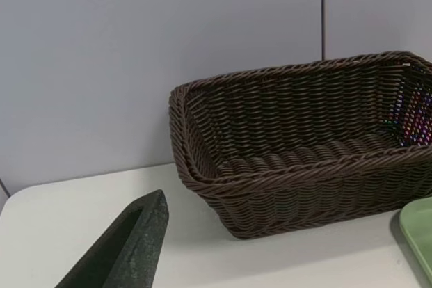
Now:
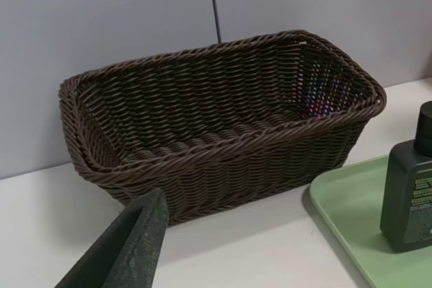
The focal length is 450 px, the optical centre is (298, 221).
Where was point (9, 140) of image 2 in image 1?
[119, 138]
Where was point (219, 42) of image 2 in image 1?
[323, 58]
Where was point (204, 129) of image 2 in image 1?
[298, 143]
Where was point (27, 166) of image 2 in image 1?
[131, 163]
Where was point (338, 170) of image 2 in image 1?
[431, 199]
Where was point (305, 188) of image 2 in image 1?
[395, 213]
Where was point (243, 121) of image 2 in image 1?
[337, 138]
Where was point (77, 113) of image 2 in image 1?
[184, 121]
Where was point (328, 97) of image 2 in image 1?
[427, 121]
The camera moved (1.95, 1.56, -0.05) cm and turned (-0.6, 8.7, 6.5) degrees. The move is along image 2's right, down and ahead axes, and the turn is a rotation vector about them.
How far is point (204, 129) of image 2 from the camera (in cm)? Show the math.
Match in image 1: (298, 143)
Lens distortion: small
Without the rotation = (298, 143) rotated by (0.6, -8.7, -6.5) degrees = (220, 142)
Parallax in x = 220 − 204 = 16 px
Pixels from centre = 220 − 298 = -78 px
Depth = (focal length × move right − pixels from centre × move ahead) ÷ parallax = (450 × 1.95 − (-78) × (-0.05)) ÷ 16 = (877.5 − 3.9) ÷ 16 = 873.6 ÷ 16 = 54.6 cm
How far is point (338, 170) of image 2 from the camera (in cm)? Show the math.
Match in image 1: (431, 199)
Lens distortion: small
Without the rotation = (431, 199) rotated by (0.6, -8.7, -6.5) degrees = (356, 184)
Parallax in x = 356 − 338 = 18 px
Pixels from centre = 356 − 298 = 58 px
Depth = (focal length × move right − pixels from centre × move ahead) ÷ parallax = (450 × 1.95 − 58 × (-0.05)) ÷ 18 = (877.5 − (-2.9)) ÷ 18 = 880.4 ÷ 18 = 48.9 cm
